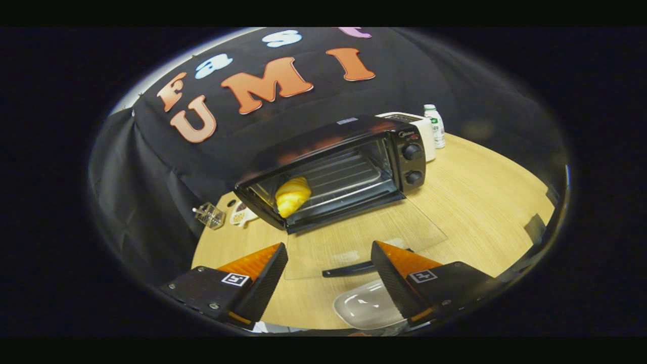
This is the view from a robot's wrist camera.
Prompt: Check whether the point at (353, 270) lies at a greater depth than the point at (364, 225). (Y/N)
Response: N.

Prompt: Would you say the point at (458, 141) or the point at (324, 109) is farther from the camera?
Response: The point at (324, 109).

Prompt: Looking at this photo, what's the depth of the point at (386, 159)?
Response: 303 mm.

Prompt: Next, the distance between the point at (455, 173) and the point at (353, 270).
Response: 382 mm.

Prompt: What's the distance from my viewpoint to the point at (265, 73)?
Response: 573 mm.

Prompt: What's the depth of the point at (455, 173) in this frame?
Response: 350 mm.

